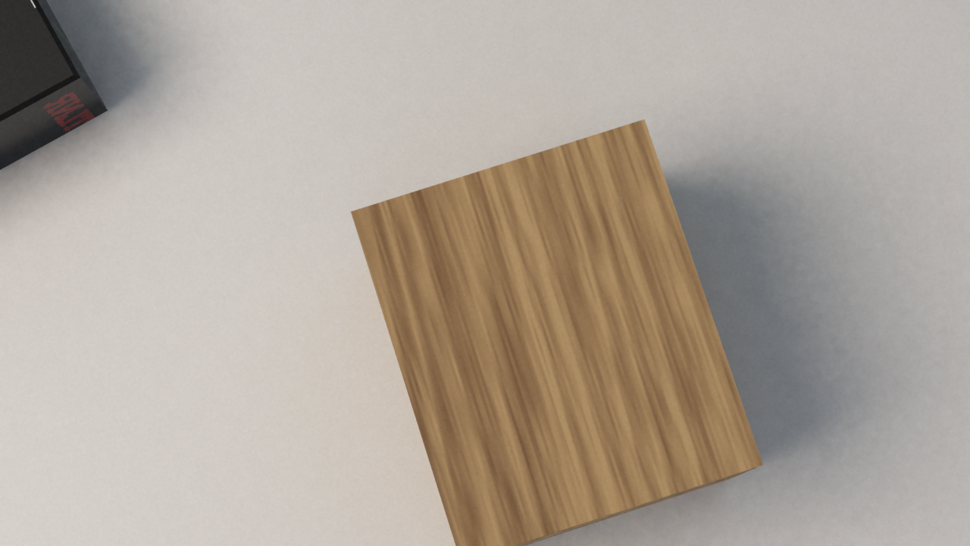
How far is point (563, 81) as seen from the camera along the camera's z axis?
1.164 feet

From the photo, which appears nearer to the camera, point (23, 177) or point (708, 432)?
point (708, 432)

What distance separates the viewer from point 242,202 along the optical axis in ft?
1.152

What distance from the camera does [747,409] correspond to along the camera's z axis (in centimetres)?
34.4

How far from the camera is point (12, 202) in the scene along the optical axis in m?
0.351

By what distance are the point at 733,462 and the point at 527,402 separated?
0.113 ft

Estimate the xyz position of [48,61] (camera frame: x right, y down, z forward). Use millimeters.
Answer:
(-78, -37, 330)

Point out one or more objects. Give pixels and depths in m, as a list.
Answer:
- block [555, 340]: 0.301 m

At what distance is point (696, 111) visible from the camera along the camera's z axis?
0.354m

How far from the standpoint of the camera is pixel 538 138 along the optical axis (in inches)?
13.89

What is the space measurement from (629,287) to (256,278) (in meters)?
0.081

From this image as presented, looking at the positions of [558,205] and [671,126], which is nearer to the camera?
[558,205]

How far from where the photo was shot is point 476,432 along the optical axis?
0.299 metres

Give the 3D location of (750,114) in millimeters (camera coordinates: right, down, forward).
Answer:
(51, -30, 353)

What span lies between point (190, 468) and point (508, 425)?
0.074 meters

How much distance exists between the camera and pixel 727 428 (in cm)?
29.9

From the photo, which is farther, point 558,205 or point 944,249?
point 944,249

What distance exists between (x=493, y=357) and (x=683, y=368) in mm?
31
